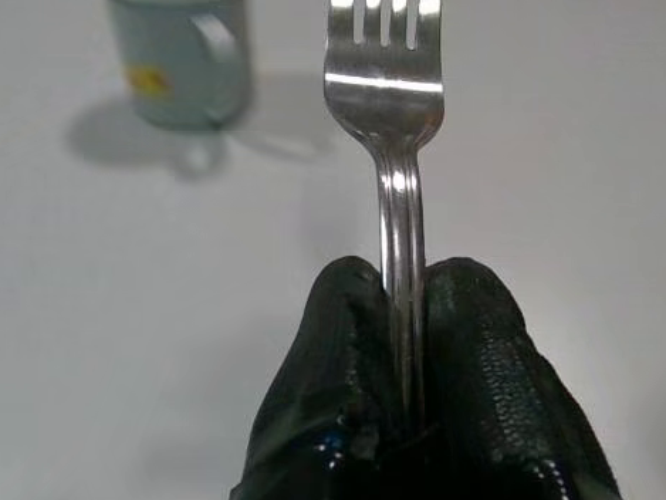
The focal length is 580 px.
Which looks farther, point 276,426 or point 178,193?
point 178,193

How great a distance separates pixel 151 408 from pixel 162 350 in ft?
0.077

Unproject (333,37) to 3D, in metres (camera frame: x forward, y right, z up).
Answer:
(0.123, 0.000, 0.046)

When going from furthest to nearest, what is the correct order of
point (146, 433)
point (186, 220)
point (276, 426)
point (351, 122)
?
point (186, 220), point (146, 433), point (351, 122), point (276, 426)

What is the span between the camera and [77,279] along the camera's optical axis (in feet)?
0.789

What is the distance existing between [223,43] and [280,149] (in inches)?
2.41

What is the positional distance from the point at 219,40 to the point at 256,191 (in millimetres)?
81

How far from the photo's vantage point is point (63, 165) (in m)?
0.299

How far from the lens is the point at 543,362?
0.216 feet

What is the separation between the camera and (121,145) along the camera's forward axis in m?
0.312

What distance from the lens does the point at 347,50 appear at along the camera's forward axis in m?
0.123

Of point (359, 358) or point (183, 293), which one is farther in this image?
point (183, 293)

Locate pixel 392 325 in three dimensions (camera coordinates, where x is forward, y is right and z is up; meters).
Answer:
(0.088, 0.009, -0.012)

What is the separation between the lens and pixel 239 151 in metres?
0.308

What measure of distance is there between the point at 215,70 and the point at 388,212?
0.769ft

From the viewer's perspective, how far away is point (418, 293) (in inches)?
3.61

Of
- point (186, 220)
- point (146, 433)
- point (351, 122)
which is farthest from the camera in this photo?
point (186, 220)

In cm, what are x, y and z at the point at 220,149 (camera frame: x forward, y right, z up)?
(30.9, -5.9, 5.3)

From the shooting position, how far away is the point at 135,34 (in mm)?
293

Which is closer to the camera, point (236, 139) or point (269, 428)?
point (269, 428)

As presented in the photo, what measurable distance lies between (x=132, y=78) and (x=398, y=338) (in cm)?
27.8

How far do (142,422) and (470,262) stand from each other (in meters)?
0.147

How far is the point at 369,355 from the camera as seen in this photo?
69mm
